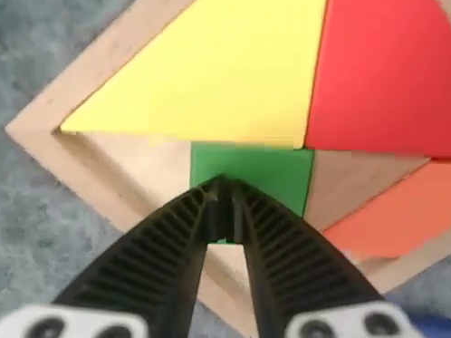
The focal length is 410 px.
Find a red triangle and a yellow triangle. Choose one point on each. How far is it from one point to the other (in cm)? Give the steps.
Red triangle: at (399, 88), depth: about 11.1 cm
Yellow triangle: at (226, 74), depth: about 11.0 cm
Gap in the image plane: about 4.7 cm
Depth gap = 11.1 - 11.0 = 0.1 cm
Total distance = sqrt(gap in the image plane^2 + depth gap^2) = sqrt(4.7^2 + 0.1^2) = 4.7 cm
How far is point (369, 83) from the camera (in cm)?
11.0
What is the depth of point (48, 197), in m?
0.136
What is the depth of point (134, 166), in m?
0.129
